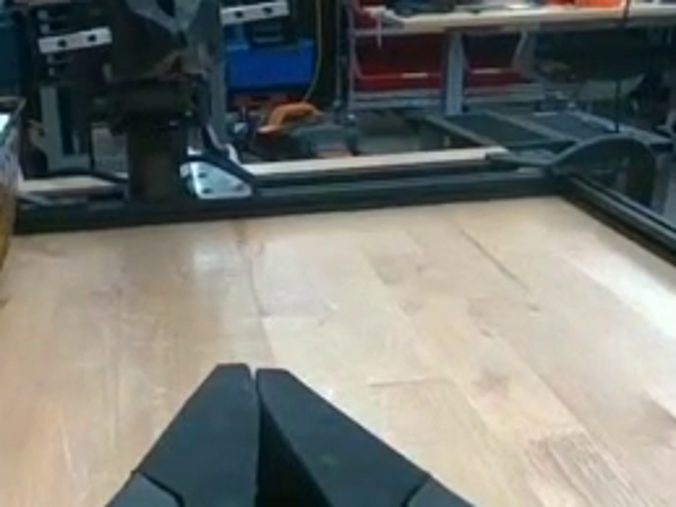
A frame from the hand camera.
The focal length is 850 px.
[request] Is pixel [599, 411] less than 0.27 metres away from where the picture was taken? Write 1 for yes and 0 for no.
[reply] 0
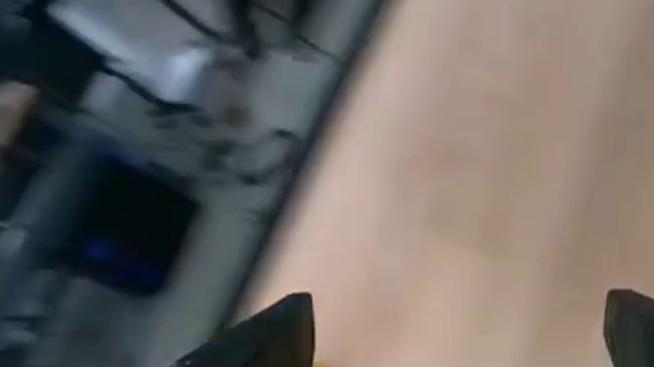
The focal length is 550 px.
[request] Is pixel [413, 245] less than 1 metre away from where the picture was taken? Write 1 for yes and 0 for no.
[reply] 1
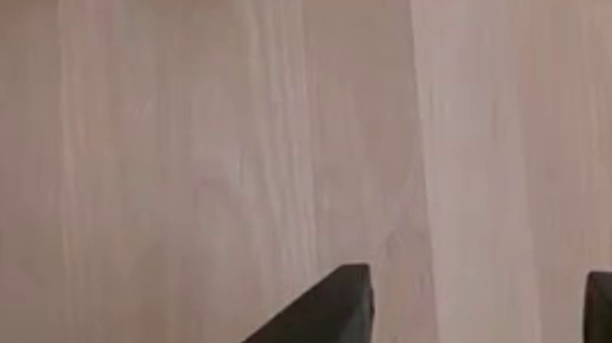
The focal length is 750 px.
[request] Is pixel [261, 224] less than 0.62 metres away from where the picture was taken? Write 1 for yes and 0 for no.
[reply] 1
